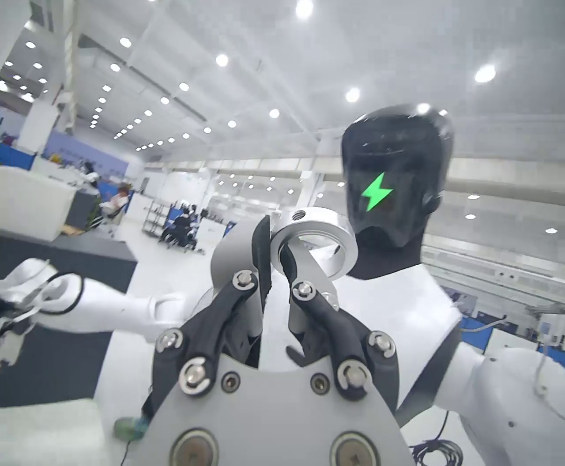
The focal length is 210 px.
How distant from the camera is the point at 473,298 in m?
5.437

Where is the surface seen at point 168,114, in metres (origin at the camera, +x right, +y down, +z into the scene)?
(-3.271, -3.740, 6.303)

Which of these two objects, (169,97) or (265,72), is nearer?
(265,72)

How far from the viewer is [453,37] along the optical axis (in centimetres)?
250.4

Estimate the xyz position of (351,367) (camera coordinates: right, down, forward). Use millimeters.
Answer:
(23, 40, 62)

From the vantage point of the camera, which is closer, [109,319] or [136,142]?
[109,319]

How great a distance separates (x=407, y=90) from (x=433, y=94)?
0.419m

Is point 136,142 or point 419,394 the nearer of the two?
point 419,394

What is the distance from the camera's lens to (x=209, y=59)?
13.846 feet

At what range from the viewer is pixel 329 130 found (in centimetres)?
516.7

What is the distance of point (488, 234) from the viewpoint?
16.221ft

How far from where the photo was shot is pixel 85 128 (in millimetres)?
6221

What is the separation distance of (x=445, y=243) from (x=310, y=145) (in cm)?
459.4

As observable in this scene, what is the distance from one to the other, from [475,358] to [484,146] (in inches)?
221.33

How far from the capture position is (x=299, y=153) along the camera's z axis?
6.449 m

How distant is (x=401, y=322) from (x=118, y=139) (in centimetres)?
909.9

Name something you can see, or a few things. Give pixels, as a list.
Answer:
- metal ring (336, 235)

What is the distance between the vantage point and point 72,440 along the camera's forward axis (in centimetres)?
39.0
